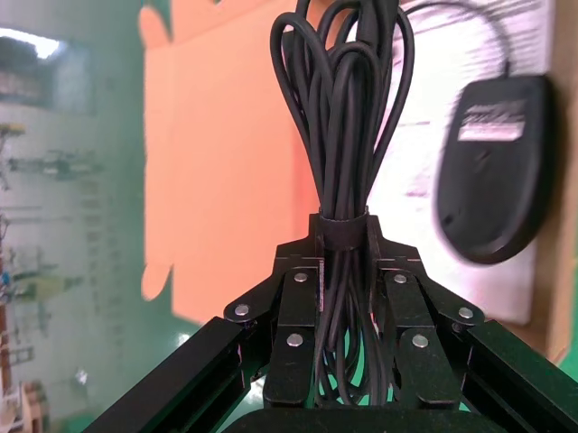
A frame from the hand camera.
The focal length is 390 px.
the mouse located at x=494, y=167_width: 0.061 m
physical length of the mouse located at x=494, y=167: 0.103 m
